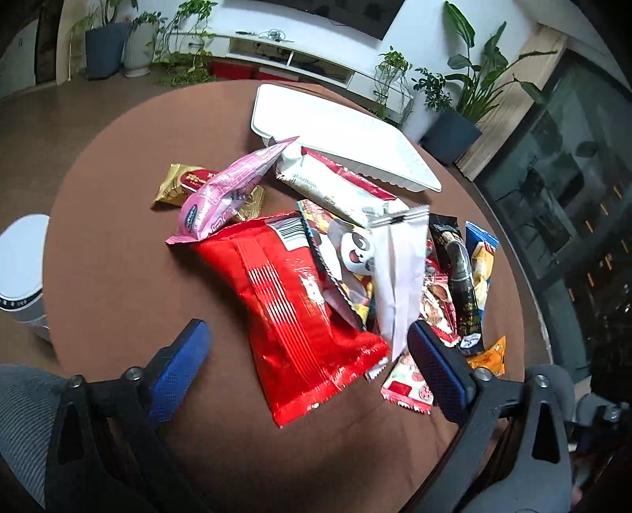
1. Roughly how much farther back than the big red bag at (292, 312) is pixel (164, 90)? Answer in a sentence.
The depth gap between the big red bag at (292, 312) and the farther pixel (164, 90) is 101.5 cm.
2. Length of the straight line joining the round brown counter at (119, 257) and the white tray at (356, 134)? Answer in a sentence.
The estimated distance from the white tray at (356, 134) to the round brown counter at (119, 257) is 40.9 cm.
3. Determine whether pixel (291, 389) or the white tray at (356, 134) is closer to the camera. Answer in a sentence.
Of the white tray at (356, 134) and pixel (291, 389), the one nearer the lens is pixel (291, 389).
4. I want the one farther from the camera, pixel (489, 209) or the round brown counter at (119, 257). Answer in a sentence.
Out of pixel (489, 209) and the round brown counter at (119, 257), the one further from the camera is pixel (489, 209).
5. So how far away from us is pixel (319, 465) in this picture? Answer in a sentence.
The camera depth at pixel (319, 465) is 11.1 cm.
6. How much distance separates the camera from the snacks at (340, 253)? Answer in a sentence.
The snacks at (340, 253) are at a depth of 14.5 cm.
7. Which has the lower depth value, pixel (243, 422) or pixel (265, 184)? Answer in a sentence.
Checking pixel (243, 422) against pixel (265, 184), the one with less depth is pixel (243, 422).
